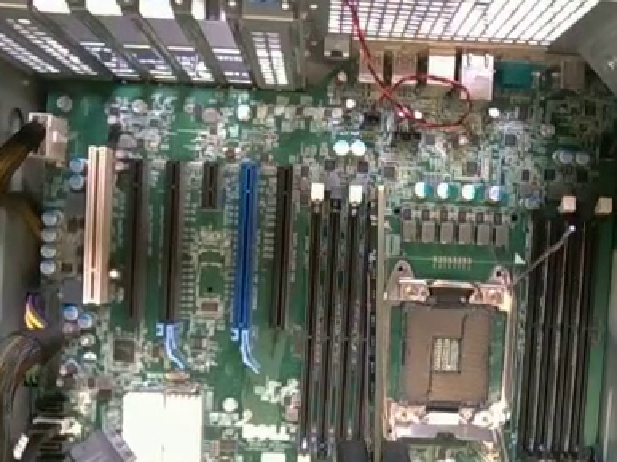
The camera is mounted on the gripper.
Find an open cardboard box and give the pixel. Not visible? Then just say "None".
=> None
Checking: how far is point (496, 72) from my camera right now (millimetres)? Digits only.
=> 343
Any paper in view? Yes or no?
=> No
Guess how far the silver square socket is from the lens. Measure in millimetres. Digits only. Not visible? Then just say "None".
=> 347
